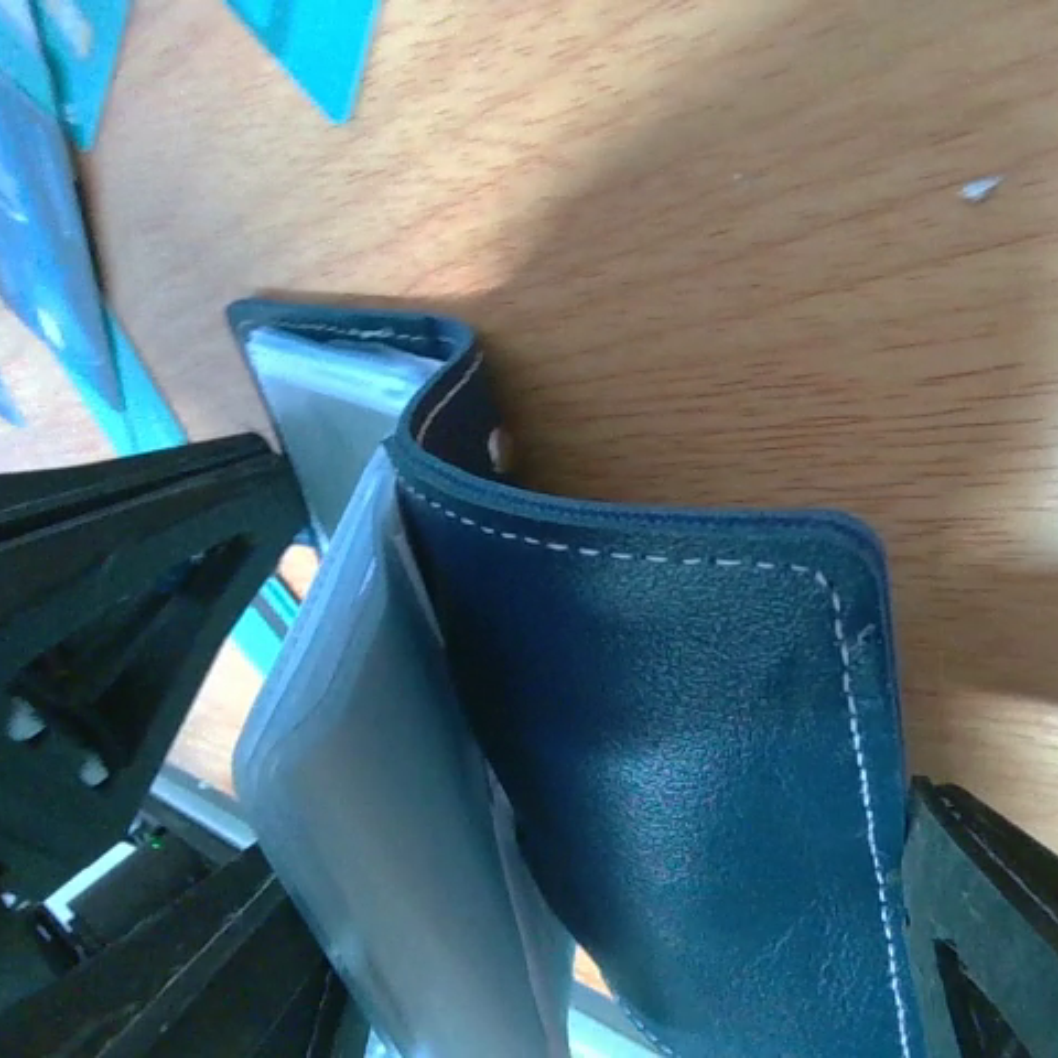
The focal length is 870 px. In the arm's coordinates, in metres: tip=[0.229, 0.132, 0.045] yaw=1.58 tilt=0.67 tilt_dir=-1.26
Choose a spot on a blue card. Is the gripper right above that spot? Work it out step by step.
Blue card: at (320, 38)
Going straight down, the gripper lands at: (647, 827)
Error right in the image ≈ -0.078 m
Error up in the image ≈ 0.068 m
Image right, in the arm's axes = (cos(yaw), sin(yaw)) = (cos(1.58), sin(1.58)) = (-0.009, 1.000)
Image up, in the arm's axes = (-sin(yaw), cos(yaw)) = (-1.000, -0.009)
Move = error right × image right + error up × image up = -0.078 × (-0.009, 1.000) + 0.068 × (-1.000, -0.009) = (-0.067, -0.079) m
New position = tip + move = (0.229, 0.132) + (-0.067, -0.079) = (0.162, 0.053) m
Length of the move = √((-0.067)² + (-0.079)²) = 0.104 m
Lined up (within 0.02 m)? 0.104 ≥ 0.02, so no
